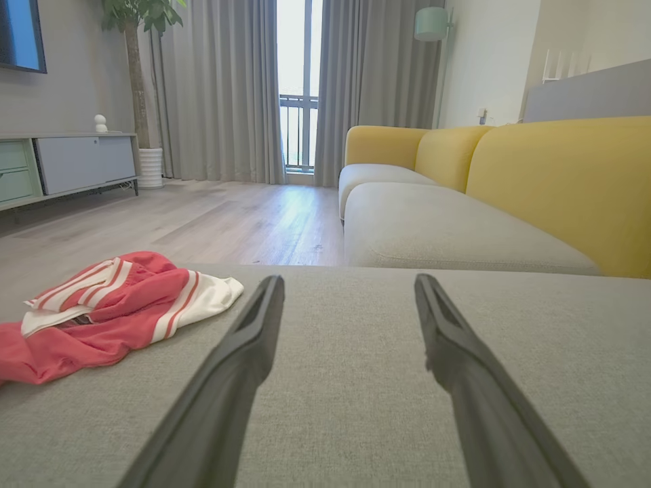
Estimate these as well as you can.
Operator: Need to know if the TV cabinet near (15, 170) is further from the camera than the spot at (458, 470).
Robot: Yes
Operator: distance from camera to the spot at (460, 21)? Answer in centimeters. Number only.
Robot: 290.9
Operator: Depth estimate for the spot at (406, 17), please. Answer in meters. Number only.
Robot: 3.401
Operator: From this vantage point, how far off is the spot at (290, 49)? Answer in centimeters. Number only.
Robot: 367.5
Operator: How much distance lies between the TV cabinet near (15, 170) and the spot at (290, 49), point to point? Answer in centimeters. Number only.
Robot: 284.6
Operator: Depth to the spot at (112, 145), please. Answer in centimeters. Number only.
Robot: 252.9
